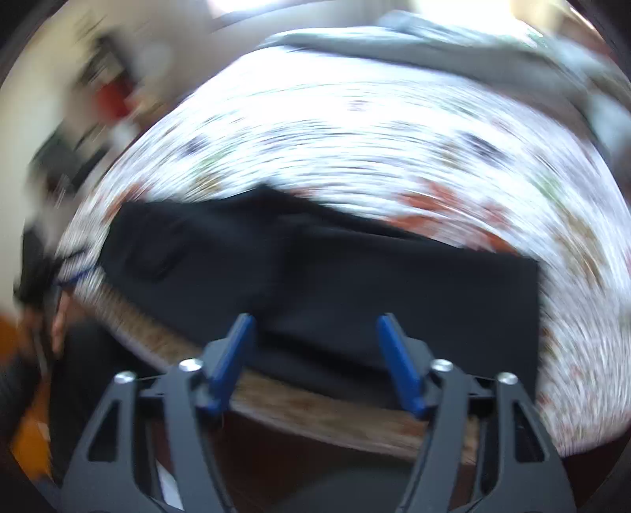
Where along the depth axis is the point at [390, 429], counting from the camera?
=> 6.3 inches
Where along the depth axis is the point at [396, 459], counting from the camera?
=> 6.0 inches
Where along the depth axis is the point at [153, 312], counting from the camera?
=> 9.9 inches
Where along the depth axis is the point at [415, 444], counting from the camera?
=> 5.9 inches
Where along the depth axis is the point at [366, 238], counting from the camera?
=> 9.7 inches
Where along the depth axis is the point at [454, 186], counting from the camera?
=> 10.5 inches
How far does the point at [196, 448] lie from the point of view of this shot?
=> 1.6 inches
What's the straight distance from the point at [415, 444] over to the point at [153, 312]?
=> 12.8 inches
